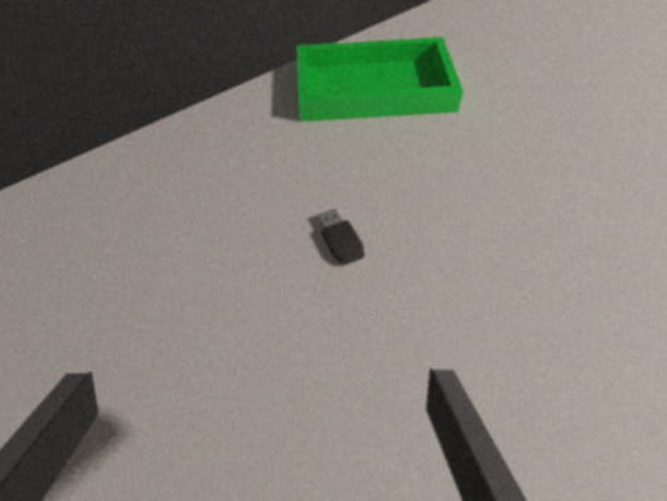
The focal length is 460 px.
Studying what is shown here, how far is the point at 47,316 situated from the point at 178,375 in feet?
0.281

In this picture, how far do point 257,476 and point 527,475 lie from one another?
11.7cm

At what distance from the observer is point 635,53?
37.9 centimetres

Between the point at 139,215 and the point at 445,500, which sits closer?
the point at 445,500

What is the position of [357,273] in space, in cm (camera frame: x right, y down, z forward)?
(1.3, 1.3, 26.1)

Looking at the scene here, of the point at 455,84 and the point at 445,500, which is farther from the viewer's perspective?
the point at 455,84

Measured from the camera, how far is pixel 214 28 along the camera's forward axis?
2.231ft

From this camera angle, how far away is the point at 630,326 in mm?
241

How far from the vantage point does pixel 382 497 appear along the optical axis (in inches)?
7.71

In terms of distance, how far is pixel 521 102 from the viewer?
346 millimetres

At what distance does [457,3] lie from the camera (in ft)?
1.414

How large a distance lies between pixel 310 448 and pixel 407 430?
45 mm

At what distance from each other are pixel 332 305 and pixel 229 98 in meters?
0.200

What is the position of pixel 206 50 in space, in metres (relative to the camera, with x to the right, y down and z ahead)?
(-0.195, -0.305, 0.695)

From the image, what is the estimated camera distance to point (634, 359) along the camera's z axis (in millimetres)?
231

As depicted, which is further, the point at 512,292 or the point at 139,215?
the point at 139,215

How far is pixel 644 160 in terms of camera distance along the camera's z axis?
0.309 metres

